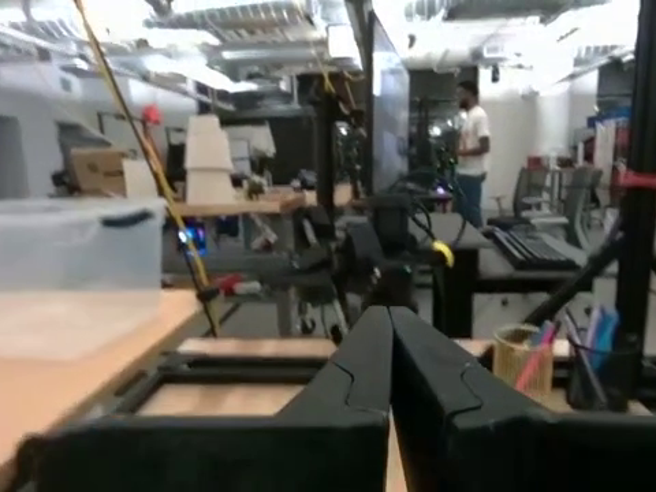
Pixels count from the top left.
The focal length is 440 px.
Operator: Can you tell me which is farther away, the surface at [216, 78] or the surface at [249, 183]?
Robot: surface at [216, 78]
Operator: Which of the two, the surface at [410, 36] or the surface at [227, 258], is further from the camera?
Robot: surface at [410, 36]
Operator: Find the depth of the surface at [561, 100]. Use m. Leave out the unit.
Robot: 5.45
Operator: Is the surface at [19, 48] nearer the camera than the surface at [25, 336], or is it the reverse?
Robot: surface at [25, 336]
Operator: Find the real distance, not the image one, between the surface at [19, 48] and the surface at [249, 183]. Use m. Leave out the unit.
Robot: 4.60
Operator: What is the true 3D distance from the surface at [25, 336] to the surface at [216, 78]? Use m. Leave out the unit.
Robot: 5.62
